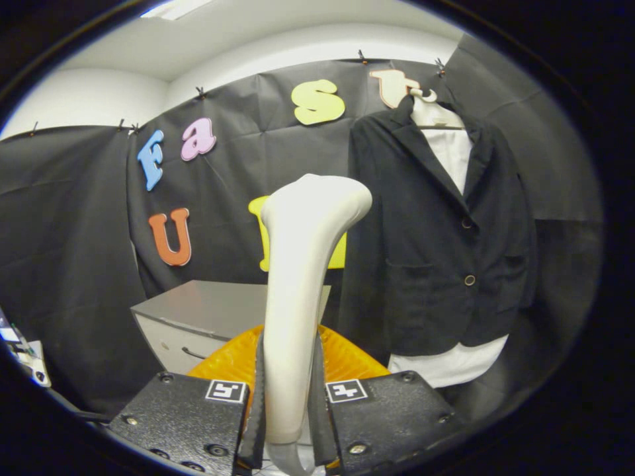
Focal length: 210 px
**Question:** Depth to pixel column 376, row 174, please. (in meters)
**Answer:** About 0.409 m

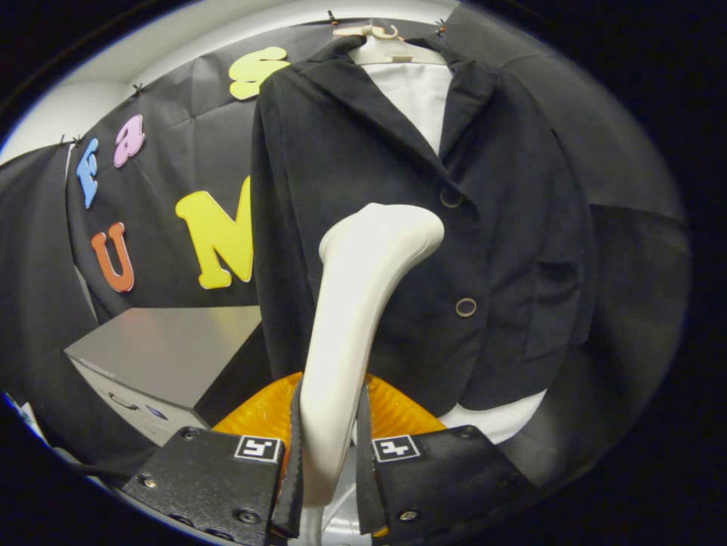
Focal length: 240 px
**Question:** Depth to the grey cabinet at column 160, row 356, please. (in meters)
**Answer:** About 0.278 m

